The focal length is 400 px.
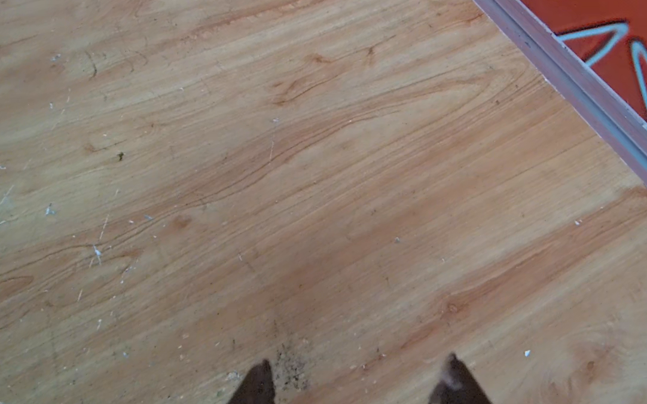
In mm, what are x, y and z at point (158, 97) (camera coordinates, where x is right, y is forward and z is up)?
(-113, 284, 69)

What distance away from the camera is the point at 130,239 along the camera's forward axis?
0.800 ft

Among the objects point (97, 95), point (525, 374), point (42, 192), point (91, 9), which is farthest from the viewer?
point (91, 9)

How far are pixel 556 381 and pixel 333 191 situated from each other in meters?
0.148

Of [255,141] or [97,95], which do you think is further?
[97,95]

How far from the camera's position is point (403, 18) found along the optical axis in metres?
0.301

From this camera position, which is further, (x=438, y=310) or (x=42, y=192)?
(x=42, y=192)

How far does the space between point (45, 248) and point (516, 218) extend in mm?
271

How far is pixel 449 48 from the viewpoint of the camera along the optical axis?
0.939 feet

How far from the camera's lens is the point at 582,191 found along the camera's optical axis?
235mm

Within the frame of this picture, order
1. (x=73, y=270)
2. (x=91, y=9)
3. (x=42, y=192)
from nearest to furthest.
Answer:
(x=73, y=270) → (x=42, y=192) → (x=91, y=9)

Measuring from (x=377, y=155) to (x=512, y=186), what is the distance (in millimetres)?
85

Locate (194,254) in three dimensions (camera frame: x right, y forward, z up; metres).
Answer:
(-0.072, 0.238, -0.026)

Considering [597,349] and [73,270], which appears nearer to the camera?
[597,349]

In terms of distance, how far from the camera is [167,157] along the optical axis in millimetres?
264

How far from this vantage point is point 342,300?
0.729 ft

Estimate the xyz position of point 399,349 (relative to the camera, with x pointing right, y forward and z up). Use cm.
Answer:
(3.9, 21.1, -6.9)

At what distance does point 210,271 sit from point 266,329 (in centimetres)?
4.4

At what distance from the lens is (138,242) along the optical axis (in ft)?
0.796

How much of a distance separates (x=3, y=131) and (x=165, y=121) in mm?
104

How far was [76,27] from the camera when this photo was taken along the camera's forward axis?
315 mm

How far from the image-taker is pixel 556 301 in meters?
0.213

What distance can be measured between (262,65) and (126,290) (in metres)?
0.160
